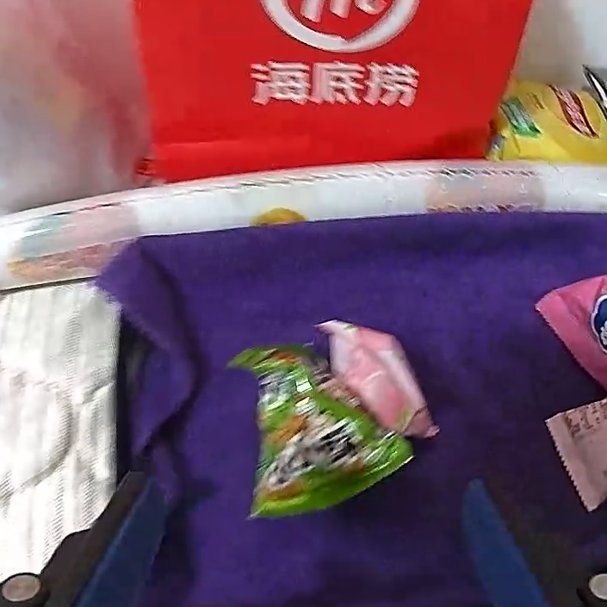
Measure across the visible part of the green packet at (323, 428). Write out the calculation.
Actual size ≈ 6.2 cm
Opposite edges: (313, 352), (334, 503)
Size in the image = sqrt((334 - 313)^2 + (503 - 352)^2) = 152 px
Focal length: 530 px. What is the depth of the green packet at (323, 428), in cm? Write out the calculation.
Depth = focal length * actual size / size in the image = 530 * 6.2 / 152 = 21.6 cm
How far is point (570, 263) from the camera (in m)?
0.313
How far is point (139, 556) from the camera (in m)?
0.093
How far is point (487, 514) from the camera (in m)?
0.099
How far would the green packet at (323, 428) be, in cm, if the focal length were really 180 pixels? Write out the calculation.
Depth = focal length * actual size / size in the image = 180 * 6.2 / 152 = 7.3 cm
